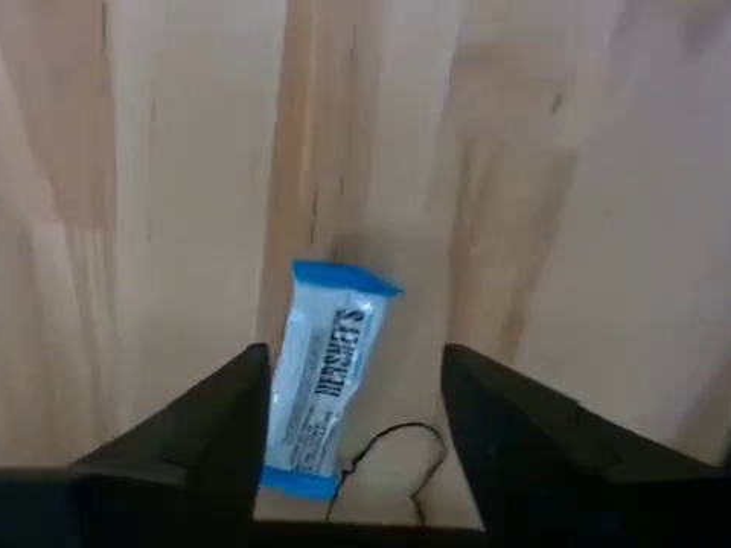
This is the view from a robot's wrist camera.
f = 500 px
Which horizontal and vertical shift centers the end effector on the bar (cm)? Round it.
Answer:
Left 1 centimeter and down 3 centimeters.
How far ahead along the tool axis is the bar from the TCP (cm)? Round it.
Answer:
4 centimeters.
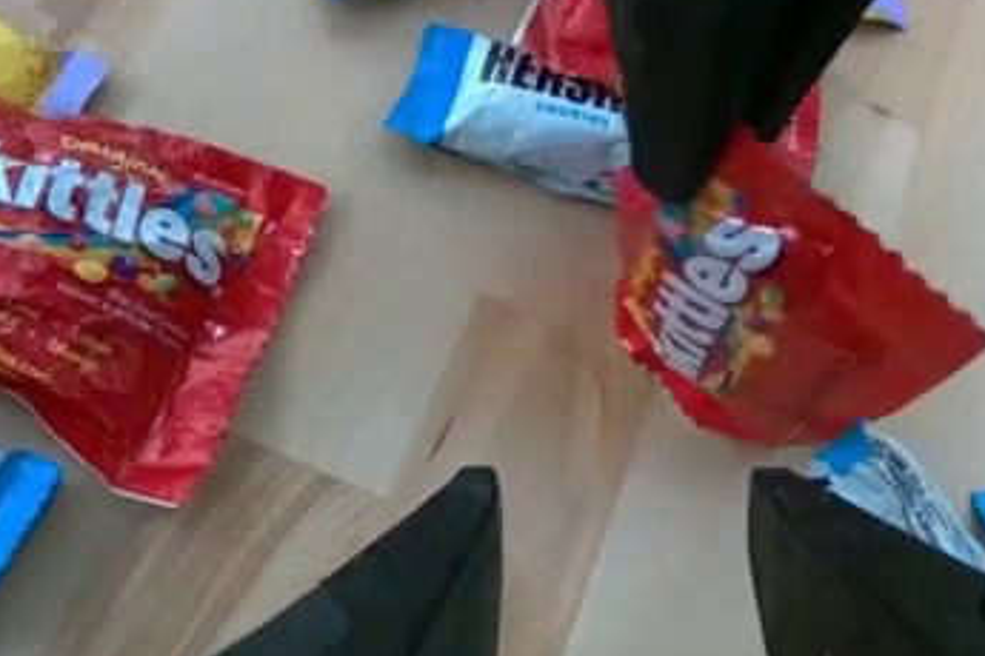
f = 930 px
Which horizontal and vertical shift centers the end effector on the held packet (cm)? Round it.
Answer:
Right 3 centimeters and up 1 centimeter.
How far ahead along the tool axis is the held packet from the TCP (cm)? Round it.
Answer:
4 centimeters.
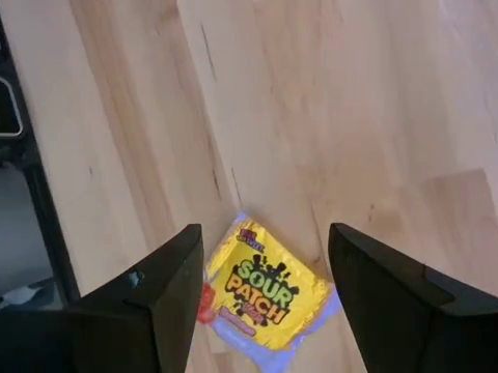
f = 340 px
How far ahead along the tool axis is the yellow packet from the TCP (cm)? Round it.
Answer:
6 centimeters.
